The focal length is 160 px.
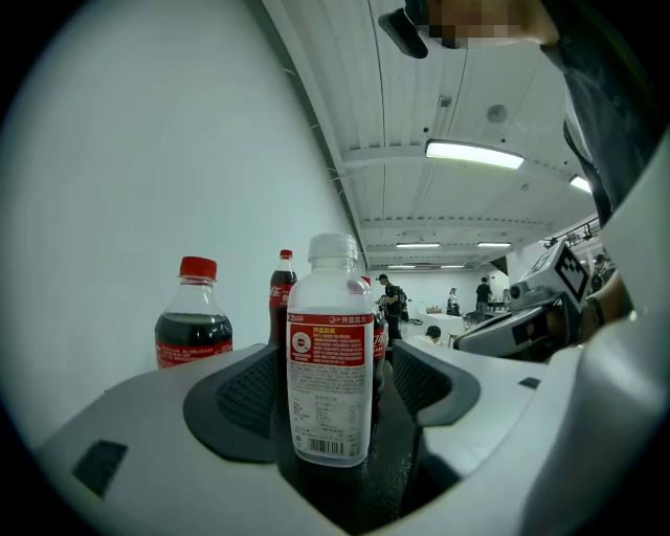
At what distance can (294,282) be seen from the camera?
0.337 meters

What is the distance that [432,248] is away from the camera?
4.336m

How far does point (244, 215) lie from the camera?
0.591 m

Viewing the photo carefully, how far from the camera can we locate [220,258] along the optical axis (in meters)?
0.483

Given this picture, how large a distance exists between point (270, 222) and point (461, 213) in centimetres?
359.5

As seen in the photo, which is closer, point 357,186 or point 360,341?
point 360,341

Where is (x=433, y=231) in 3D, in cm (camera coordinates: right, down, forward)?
(245.3, -88.5, 361.6)

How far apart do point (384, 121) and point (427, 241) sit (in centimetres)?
369.7

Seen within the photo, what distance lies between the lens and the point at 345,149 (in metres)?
1.650

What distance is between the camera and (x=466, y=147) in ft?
3.270

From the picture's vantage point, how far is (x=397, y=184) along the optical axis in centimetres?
220.1

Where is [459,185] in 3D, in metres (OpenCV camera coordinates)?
(1.924, -1.280, 1.980)

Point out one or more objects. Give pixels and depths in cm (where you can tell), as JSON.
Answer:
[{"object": "clear drink bottle", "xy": [332, 351]}, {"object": "cola bottle", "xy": [194, 326], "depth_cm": 7.7}]

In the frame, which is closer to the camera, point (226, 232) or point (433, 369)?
point (433, 369)

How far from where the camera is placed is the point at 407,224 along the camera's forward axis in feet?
10.539

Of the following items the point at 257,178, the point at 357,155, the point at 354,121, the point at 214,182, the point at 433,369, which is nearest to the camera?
the point at 433,369

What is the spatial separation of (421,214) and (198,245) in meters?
3.493
